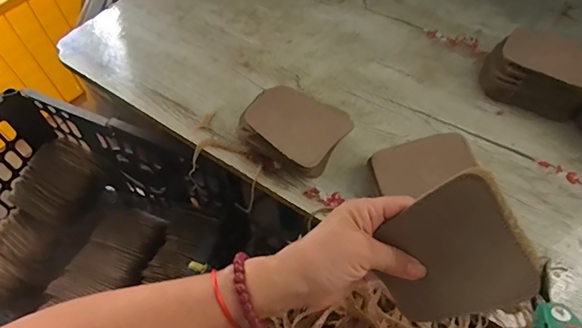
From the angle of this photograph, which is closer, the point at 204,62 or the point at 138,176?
the point at 204,62

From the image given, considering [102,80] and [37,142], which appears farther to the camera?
[37,142]

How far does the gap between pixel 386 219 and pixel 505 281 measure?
0.298 ft

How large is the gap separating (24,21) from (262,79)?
2.724ft

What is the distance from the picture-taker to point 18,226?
0.769 meters

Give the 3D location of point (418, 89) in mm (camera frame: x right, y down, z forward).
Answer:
(181, -107, 597)

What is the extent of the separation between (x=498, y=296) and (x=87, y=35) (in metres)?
0.659

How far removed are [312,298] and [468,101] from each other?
39.8 centimetres

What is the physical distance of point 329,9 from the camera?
2.341ft

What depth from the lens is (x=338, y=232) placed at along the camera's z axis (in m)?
0.308

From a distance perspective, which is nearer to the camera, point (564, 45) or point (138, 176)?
point (564, 45)

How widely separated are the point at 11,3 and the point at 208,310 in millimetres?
1077

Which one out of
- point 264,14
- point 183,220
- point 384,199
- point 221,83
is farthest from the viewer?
point 183,220

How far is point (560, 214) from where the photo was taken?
48.3 centimetres

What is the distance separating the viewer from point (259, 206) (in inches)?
28.16

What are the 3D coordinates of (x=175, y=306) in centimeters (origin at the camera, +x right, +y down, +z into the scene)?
(-8.3, 10.2, 30.0)

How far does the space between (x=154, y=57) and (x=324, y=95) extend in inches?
10.55

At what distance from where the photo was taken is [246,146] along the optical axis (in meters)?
0.535

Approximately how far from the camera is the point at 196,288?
307 mm

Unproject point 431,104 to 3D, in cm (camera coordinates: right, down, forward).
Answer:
(19.5, -8.2, 58.0)

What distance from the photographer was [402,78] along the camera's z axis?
23.96 inches

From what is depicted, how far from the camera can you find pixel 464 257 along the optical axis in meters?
0.299

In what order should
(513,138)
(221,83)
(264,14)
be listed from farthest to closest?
(264,14) → (221,83) → (513,138)
